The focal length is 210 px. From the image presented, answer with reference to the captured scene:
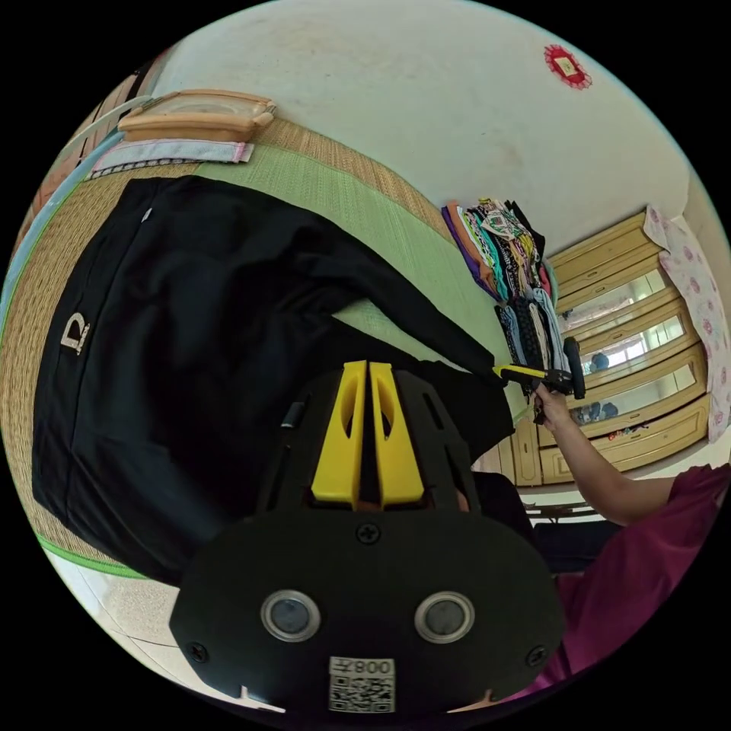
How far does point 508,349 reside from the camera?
3.075 feet

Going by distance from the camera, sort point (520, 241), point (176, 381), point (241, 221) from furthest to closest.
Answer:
point (520, 241) > point (241, 221) > point (176, 381)

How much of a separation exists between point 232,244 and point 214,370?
17.7 centimetres

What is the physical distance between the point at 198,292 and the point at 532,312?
119.7cm

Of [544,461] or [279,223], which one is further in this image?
[544,461]

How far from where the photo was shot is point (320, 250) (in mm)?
310

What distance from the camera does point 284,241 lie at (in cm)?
27.3

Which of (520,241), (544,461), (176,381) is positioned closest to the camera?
(176,381)

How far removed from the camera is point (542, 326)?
819 mm

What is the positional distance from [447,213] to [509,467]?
2.561 m

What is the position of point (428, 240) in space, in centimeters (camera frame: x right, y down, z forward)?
(21.8, -48.7, 68.2)

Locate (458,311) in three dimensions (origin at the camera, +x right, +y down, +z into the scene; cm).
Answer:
(29.8, -20.6, 65.8)

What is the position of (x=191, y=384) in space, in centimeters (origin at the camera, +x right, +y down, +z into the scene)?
(-17.9, 1.1, 17.2)

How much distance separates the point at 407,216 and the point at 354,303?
0.546 meters

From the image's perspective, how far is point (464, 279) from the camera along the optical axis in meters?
0.818

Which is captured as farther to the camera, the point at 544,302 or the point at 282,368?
the point at 544,302

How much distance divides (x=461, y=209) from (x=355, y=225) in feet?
2.909

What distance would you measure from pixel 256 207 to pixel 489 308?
3.389 feet

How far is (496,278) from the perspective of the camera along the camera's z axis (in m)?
0.863

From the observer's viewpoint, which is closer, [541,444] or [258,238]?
[258,238]

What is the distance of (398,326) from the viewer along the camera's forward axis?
1.350 ft

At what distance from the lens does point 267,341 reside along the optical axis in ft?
0.793

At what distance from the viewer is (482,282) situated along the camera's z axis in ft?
3.017
